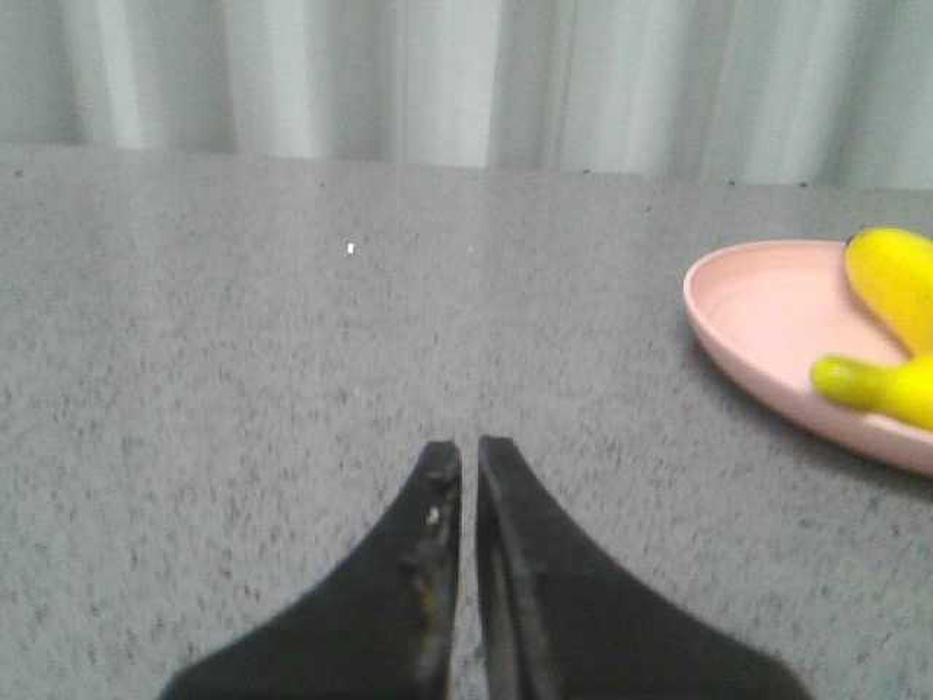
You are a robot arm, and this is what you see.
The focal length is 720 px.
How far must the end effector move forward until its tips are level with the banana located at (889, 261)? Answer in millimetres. About 246 millimeters
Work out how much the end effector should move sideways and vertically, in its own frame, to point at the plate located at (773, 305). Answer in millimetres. Right: 165 millimeters, then down: 54 millimeters
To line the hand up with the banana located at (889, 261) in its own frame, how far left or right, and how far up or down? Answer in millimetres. Right: 212 millimeters, then down: 26 millimeters
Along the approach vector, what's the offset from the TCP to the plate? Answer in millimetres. About 260 millimeters
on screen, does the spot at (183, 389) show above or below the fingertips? Above
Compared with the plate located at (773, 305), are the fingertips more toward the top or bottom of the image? Bottom
